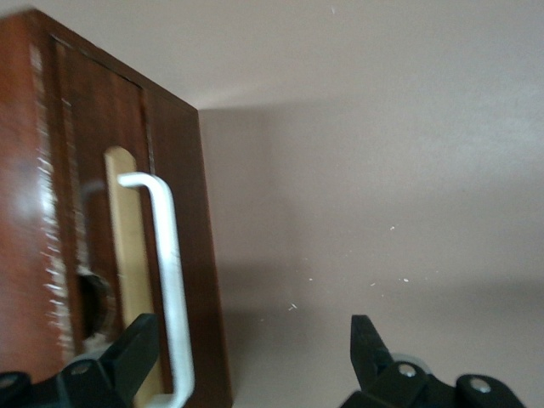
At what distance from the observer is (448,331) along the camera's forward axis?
334mm

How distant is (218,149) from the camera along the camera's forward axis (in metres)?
0.384

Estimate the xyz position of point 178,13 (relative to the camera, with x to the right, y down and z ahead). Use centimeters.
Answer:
(-11.4, -23.1, 38.8)

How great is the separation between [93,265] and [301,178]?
22.8cm

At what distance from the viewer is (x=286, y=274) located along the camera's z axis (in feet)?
1.207

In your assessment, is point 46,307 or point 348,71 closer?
point 46,307

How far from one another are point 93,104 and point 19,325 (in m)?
0.137

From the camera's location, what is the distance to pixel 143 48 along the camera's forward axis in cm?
39.8

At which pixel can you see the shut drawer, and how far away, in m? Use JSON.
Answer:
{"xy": [102, 196], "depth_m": 0.210}

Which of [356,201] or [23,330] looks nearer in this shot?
[23,330]

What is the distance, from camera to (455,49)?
332 millimetres

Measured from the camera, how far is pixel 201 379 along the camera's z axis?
0.315 meters

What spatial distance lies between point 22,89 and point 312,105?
261 mm

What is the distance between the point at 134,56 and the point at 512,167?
1.438ft

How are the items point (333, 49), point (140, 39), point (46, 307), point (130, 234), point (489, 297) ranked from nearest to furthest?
point (46, 307) < point (130, 234) < point (489, 297) < point (333, 49) < point (140, 39)

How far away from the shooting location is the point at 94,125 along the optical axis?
21.1 cm

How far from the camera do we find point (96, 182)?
0.678 ft

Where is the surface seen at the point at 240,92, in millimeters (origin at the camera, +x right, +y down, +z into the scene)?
(-39, -133, 378)
